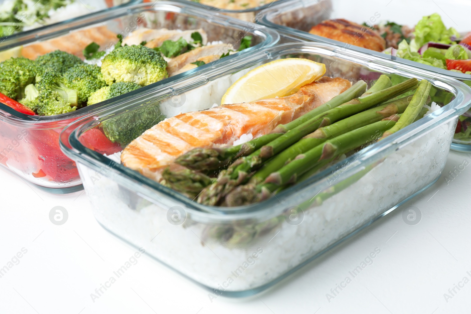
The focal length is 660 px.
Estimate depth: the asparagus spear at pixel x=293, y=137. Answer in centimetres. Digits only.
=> 30.4
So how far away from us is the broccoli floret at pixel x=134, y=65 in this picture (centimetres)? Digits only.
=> 40.6
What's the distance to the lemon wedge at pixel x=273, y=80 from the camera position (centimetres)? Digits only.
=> 37.8
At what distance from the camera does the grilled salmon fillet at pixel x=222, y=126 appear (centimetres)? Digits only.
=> 33.2
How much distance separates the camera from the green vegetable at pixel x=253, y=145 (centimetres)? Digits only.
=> 30.0
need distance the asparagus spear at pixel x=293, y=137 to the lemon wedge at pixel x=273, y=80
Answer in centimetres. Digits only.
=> 8.2
